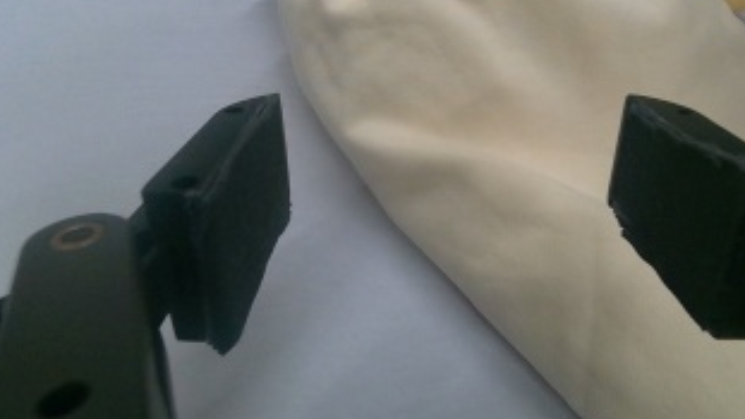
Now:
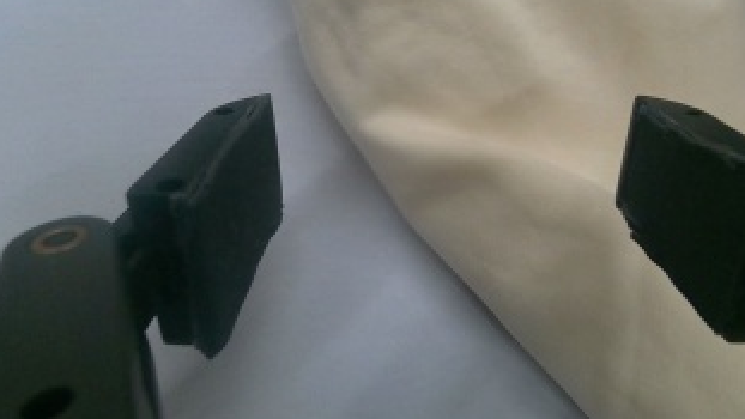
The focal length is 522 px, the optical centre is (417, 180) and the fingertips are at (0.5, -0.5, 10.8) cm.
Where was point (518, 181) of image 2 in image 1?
[490, 180]
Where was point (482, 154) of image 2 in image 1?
[456, 156]
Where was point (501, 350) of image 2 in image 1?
[475, 332]
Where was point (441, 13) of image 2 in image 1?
[415, 34]
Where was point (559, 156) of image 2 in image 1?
[527, 158]
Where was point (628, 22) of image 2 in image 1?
[583, 37]
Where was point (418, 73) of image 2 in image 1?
[395, 86]
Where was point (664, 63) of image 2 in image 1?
[618, 73]
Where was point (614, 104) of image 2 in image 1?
[575, 110]
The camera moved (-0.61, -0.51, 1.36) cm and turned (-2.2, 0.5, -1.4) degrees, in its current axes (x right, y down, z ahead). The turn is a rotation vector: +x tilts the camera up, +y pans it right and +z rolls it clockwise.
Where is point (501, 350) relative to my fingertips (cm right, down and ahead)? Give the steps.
Match in image 1: (475, 332)
Lens distortion: small
Corrected for the turn = (475, 332) rotated by (2.2, -0.5, 1.4) degrees = (466, 312)
Disparity in y = 312 - 350 = -38 px
Pixels from centre = 312 - 180 = 132 px
Depth = (focal length * move down - pixels from centre * move ahead) / disparity = (522 * (-0.51) - 132 * 1.36) / (-38) = (-266.22 - 179.52) / (-38) = -445.74 / (-38) = 11.7 cm
Right of the camera = (x - centre x) * depth / focal length = (501 - 417) * 11.7 / 522 = 1.9 cm
Down from the camera = (y - centre y) * depth / focal length = (350 - 180) * 11.7 / 522 = 3.8 cm
From the fingertips = (right, down, depth) - fingertips = (1.9, 3.8, 11.7) - (0.5, -0.5, 10.8) = (1.4, 4.3, 0.9) cm
If I closed now, would that point be between the fingertips? no
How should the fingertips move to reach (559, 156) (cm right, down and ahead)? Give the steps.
Match in image 1: (527, 158)
Lens distortion: small
Corrected for the turn = (527, 158) rotated by (2.2, -0.5, 1.4) degrees = (523, 141)
Disparity in x = 523 - 559 = -36 px
Pixels from centre = 523 - 417 = 106 px
Depth = (focal length * move right - pixels from centre * move ahead) / disparity = (522 * (-0.61) - 106 * 1.36) / (-36) = (-318.42 - 144.16) / (-36) = -462.58 / (-36) = 12.8 cm
Right of the camera = (x - centre x) * depth / focal length = (559 - 417) * 12.8 / 522 = 3.5 cm
Down from the camera = (y - centre y) * depth / focal length = (156 - 180) * 12.8 / 522 = -0.6 cm
From the fingertips = (right, down, depth) - fingertips = (3.5, -0.6, 12.8) - (0.5, -0.5, 10.8) = (3.0, -0.1, 2.0) cm
If I closed now, would that point be between the fingertips? no
